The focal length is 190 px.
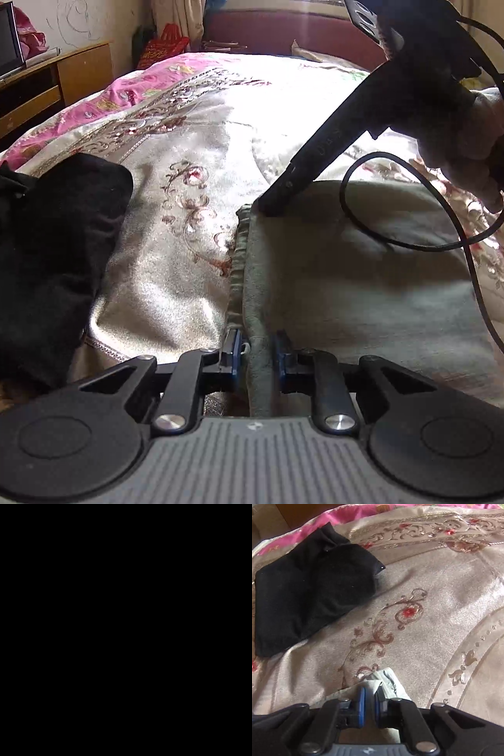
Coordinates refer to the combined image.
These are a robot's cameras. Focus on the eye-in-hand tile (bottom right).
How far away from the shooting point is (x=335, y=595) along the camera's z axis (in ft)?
0.896

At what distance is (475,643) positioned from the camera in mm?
205

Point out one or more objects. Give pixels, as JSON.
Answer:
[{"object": "grey pants", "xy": [383, 679]}]

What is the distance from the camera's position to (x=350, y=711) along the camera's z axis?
0.297 feet

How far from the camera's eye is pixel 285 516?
0.843 meters

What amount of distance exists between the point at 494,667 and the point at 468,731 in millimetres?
156

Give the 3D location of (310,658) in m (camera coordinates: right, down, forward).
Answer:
(-0.093, 0.038, 0.253)

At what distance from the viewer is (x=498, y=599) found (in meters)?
0.217

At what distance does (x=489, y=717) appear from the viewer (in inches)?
6.37

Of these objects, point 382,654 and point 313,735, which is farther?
point 382,654

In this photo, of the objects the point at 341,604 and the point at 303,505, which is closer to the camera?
the point at 341,604

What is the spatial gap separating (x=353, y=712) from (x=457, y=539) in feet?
1.222

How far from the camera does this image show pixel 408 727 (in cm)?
6.7

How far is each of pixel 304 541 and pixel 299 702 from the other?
296mm

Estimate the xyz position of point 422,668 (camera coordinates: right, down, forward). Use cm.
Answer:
(5.1, 4.3, 21.2)

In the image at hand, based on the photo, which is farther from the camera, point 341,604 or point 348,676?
point 341,604

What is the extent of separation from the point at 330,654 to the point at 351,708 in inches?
6.36

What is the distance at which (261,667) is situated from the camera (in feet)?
0.935
